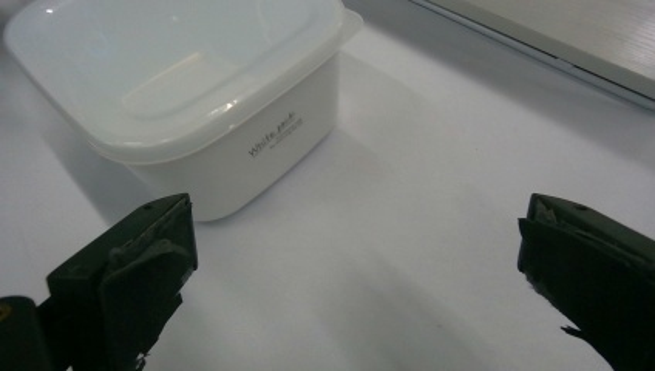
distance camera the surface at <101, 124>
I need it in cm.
That's 10.8 centimetres.
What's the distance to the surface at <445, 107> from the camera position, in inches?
Roughly 7.7 inches.
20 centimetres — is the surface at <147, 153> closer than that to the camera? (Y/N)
Y.
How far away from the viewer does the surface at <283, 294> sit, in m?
0.142 metres from the camera.
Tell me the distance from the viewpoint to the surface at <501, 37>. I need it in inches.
Its depth is about 8.7 inches.
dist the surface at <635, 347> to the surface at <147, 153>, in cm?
12.6 centimetres
